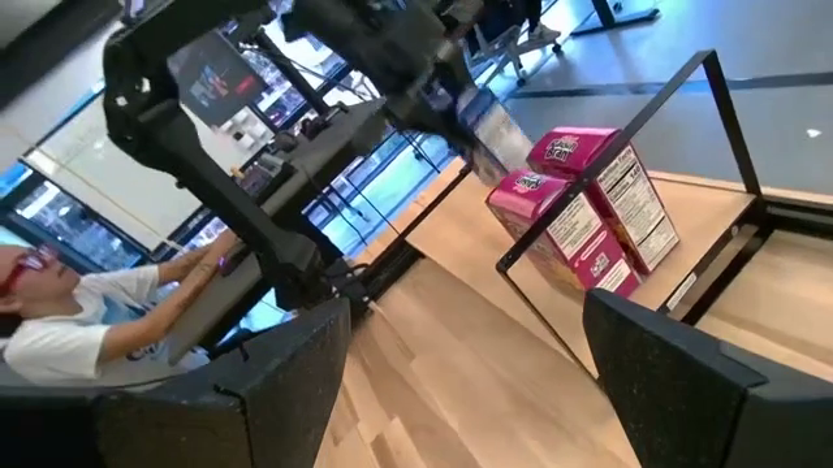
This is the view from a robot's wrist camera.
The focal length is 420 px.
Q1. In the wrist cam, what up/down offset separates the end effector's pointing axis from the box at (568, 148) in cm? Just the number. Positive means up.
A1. +0.6

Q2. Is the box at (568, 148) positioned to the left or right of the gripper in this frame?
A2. right

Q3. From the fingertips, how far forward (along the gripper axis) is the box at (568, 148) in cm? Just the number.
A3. 21.9

